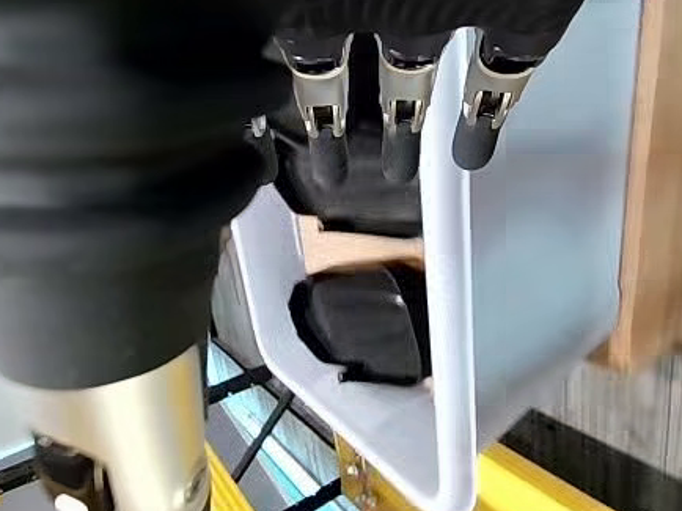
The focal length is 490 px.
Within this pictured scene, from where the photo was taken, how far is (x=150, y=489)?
0.08 m

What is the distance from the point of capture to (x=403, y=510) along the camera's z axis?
0.80 metres

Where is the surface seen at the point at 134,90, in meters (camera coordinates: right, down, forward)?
(-0.020, -0.016, 0.049)

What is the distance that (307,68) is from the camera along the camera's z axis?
0.409 ft

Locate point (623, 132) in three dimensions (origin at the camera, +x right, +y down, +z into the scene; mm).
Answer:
(228, -99, 384)

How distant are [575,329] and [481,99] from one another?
33.7cm

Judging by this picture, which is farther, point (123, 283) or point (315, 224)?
point (315, 224)

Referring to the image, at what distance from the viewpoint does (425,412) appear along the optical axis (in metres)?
0.45

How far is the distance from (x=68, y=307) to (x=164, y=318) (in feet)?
0.04

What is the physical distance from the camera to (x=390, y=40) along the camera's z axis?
0.12m

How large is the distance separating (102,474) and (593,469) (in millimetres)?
804

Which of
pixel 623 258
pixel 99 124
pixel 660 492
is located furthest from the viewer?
pixel 660 492

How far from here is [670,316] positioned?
47.8 centimetres

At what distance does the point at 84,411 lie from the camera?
0.220 ft

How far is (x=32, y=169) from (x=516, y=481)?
60.3 cm

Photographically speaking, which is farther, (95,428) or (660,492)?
(660,492)

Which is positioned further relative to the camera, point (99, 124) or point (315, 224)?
point (315, 224)

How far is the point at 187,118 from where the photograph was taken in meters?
0.05

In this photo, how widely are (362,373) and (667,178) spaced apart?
34.7cm

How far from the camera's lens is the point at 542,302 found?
0.37m

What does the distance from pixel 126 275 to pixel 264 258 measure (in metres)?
0.54

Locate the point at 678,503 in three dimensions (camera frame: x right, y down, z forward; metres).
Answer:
(0.433, 0.319, 0.606)

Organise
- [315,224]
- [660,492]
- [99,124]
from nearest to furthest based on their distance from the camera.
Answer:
[99,124] < [315,224] < [660,492]
